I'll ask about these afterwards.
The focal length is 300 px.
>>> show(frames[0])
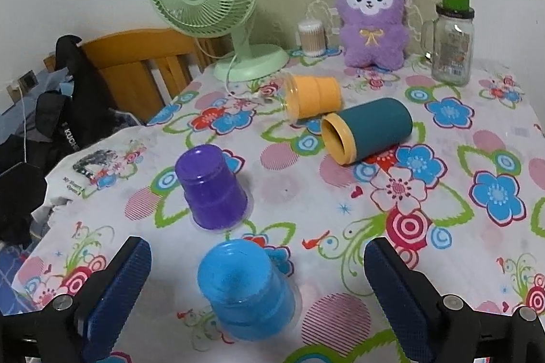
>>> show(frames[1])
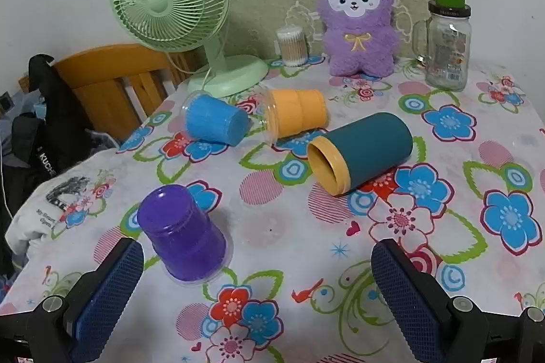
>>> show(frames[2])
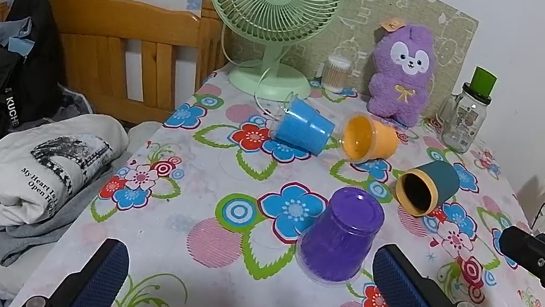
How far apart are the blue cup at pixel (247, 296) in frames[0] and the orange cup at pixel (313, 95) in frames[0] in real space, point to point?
Looks like 304 millimeters.
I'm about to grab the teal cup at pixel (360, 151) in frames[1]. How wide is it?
About 63 millimeters across.
